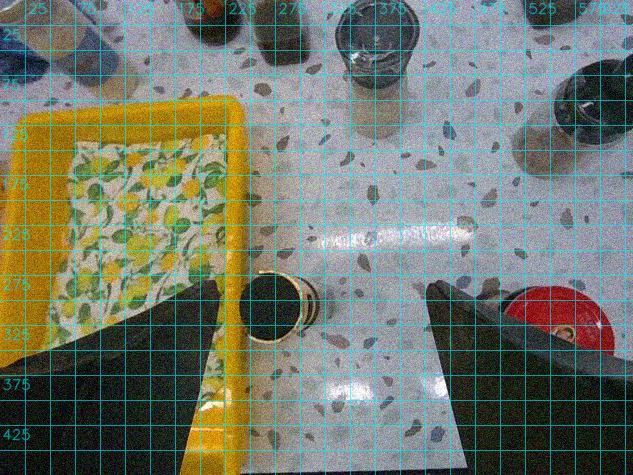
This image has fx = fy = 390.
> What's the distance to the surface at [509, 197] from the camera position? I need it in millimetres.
385
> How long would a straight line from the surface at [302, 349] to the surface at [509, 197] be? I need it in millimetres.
257
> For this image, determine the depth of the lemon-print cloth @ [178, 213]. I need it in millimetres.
395
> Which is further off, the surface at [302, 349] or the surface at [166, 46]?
surface at [166, 46]
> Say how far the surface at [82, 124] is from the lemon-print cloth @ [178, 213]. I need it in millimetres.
143
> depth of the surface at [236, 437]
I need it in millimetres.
330
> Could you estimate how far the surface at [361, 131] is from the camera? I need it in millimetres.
406
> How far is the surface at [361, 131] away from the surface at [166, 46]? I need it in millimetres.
264
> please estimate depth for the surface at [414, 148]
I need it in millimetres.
405
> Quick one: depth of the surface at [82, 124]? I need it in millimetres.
405
